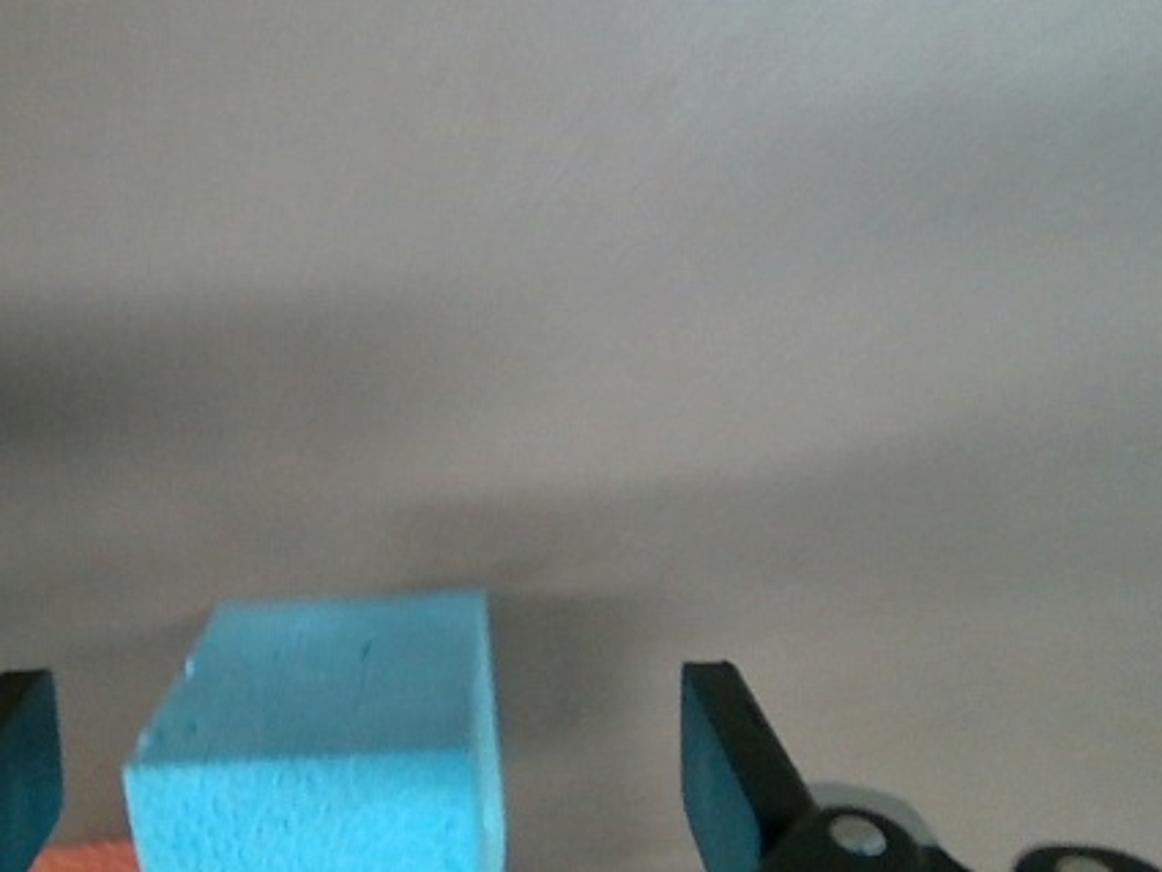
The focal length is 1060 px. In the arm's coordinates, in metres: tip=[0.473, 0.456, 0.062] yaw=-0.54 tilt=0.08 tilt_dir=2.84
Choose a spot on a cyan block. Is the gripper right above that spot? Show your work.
Cyan block: at (323, 785)
Going straight down, the gripper lands at: (413, 537)
Offset right in the picture ≈ -0.008 m
Offset up in the picture ≈ -0.018 m
Picture right, in the arm's axes = (cos(yaw), sin(yaw)) = (cos(-0.54), sin(-0.54)) = (0.858, -0.514)
Picture up, in the arm's axes = (-sin(yaw), cos(yaw)) = (0.514, 0.858)
Move = offset right × picture right + offset up × picture up = -0.008 × (0.858, -0.514) + (-0.018) × (0.514, 0.858) = (-0.016, -0.011) m
Goal = tip + move = (0.473, 0.456) + (-0.016, -0.011) = (0.457, 0.445) m
Distance to move = √((-0.016)² + (-0.011)²) = 0.019 m
Lined up (within 0.02 m)? 0.019 < 0.02, so yes
